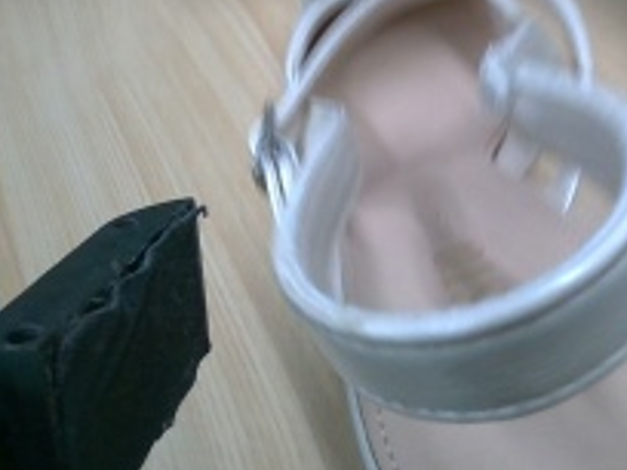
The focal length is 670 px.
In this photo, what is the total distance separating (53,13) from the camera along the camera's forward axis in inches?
12.13

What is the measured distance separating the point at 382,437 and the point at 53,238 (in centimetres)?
12.8

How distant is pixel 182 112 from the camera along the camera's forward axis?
0.247 meters

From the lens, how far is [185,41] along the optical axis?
0.895 ft

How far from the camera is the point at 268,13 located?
0.270 metres

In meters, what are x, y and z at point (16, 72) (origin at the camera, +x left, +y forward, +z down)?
(0.119, 0.288, -0.067)

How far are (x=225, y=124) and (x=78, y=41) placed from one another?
0.095 metres

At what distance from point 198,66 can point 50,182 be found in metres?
0.067

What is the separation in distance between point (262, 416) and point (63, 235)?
9.8 centimetres

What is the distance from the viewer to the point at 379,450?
0.519 ft

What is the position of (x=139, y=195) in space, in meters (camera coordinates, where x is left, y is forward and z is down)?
(0.055, 0.229, -0.013)

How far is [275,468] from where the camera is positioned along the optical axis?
6.45 inches

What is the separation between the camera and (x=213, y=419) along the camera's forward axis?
0.176 m

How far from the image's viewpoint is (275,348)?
182 mm

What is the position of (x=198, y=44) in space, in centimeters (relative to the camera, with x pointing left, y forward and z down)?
(4.5, 26.9, -7.5)

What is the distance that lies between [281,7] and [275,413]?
0.168 m

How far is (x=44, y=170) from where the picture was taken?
24.8cm
